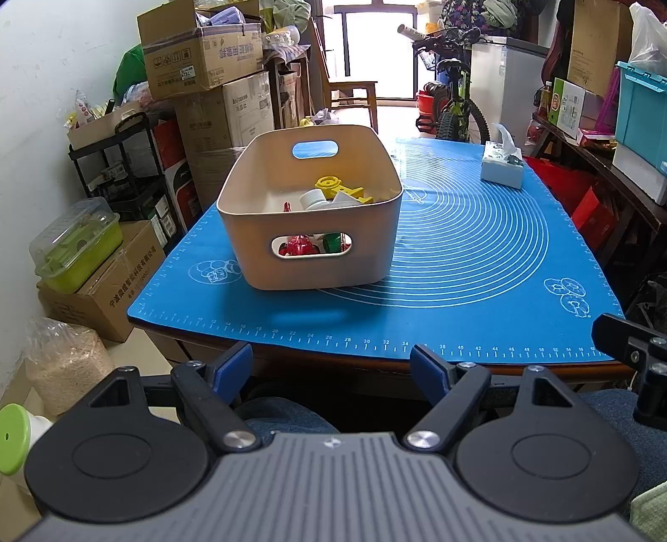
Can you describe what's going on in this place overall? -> This is a cluttered indoor room with a table in the middle, covered by a blue mat that has white markings. A beige bin holding colourful items sits on the mat, with a tissue pack nearby. Cardboard boxes are stacked along the left side, and a bicycle and a wooden chair stand near a bright doorway at the back.
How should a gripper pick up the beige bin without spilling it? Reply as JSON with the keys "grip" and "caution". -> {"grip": "hold it by the cut-out handle or the rim", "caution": "lift slowly and keep it level so the loose items inside stay put"}
does the blue mat at (479, 267) exceed 70 cm in distance from the camera -> no
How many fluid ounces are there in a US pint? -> A US pint has 16 US fluid ounces.
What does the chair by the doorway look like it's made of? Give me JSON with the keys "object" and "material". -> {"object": "chair", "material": "wood"}
